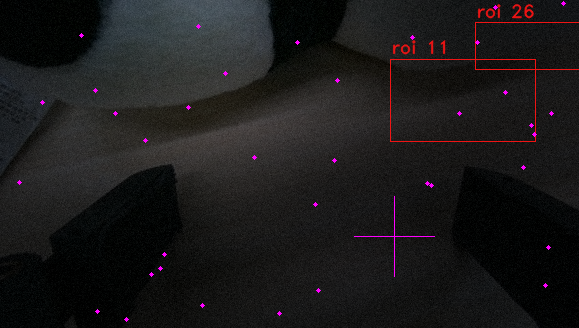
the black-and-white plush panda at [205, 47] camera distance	7 cm
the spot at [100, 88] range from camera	8 cm
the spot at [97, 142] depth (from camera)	12 cm
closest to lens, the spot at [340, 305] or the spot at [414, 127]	The spot at [340, 305]
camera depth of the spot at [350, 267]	10 cm
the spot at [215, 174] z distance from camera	11 cm
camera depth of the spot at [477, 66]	13 cm
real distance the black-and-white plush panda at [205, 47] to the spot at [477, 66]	12 cm
